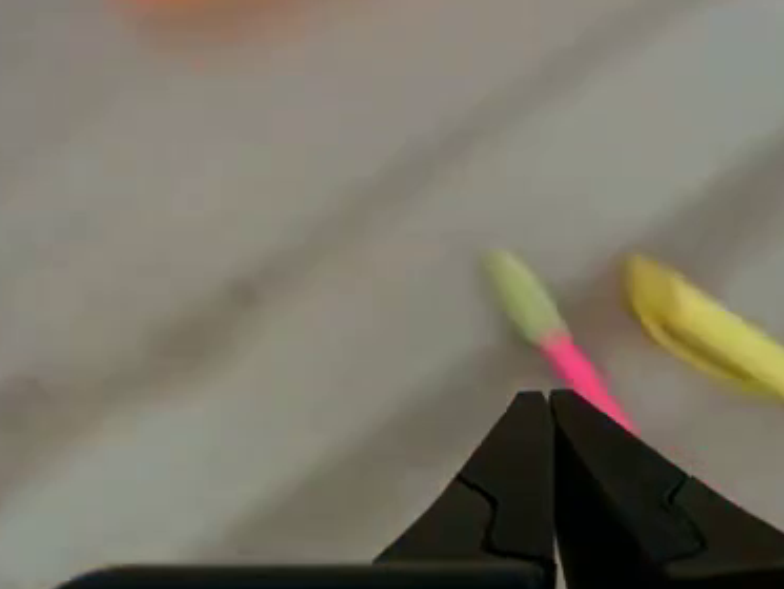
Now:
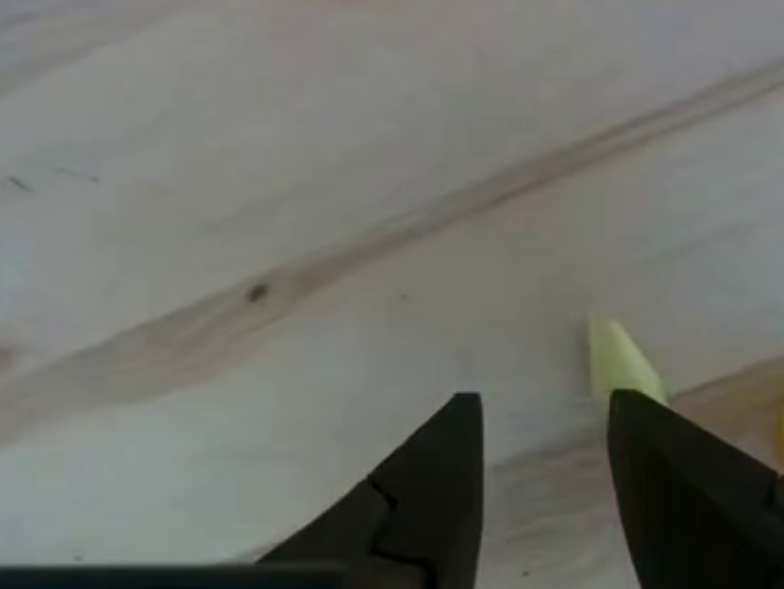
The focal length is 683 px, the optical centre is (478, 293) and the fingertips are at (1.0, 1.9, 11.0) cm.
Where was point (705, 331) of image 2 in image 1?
[563, 239]
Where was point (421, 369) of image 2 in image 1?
[377, 327]
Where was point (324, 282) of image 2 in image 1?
[284, 272]
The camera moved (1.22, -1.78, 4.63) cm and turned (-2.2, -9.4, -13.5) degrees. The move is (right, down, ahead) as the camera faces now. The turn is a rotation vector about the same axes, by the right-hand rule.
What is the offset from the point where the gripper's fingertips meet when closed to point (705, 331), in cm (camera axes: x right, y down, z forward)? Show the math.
In image 1: (563, 239)
Lens distortion: small
With the camera's turn undone = (563, 239) rotated by (2.2, 9.4, 13.5) degrees = (694, 246)
Disparity in y = 246 - 331 = -85 px
Pixels from centre = 246 - 293 = -47 px
Depth = (focal length · move down - pixels from centre · move ahead) / disparity = (683 · (-1.78) - (-47) · 4.63) / (-85) = (-1215.74 - (-217.61)) / (-85) = -998.13 / (-85) = 11.7 cm
Right of the camera = (x - centre x) · depth / focal length = (705 - 478) · 11.7 / 683 = 3.9 cm
Down from the camera = (y - centre y) · depth / focal length = (331 - 293) · 11.7 / 683 = 0.7 cm
Offset = (right, down, depth) - fingertips = (3.9, 0.7, 11.7) - (1.0, 1.9, 11.0) = (2.9, -1.2, 0.7) cm
Is that point where the fingertips would close? maybe
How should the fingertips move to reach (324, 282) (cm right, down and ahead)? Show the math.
In image 1: (284, 272)
Lens distortion: small
With the camera's turn undone = (284, 272) rotated by (2.2, 9.4, 13.5) degrees = (412, 216)
Disparity in x = 412 - 324 = 88 px
Pixels from centre = 412 - 478 = -66 px
Depth = (focal length · move right - pixels from centre · move ahead) / disparity = (683 · 1.22 - (-66) · 4.63) / 88 = (833.26 - (-305.58)) / 88 = 1138.84 / 88 = 12.9 cm
Right of the camera = (x - centre x) · depth / focal length = (324 - 478) · 12.9 / 683 = -2.9 cm
Down from the camera = (y - centre y) · depth / focal length = (282 - 293) · 12.9 / 683 = -0.2 cm
Offset = (right, down, depth) - fingertips = (-2.9, -0.2, 12.9) - (1.0, 1.9, 11.0) = (-3.9, -2.1, 1.9) cm
Is that point where the fingertips would close? no
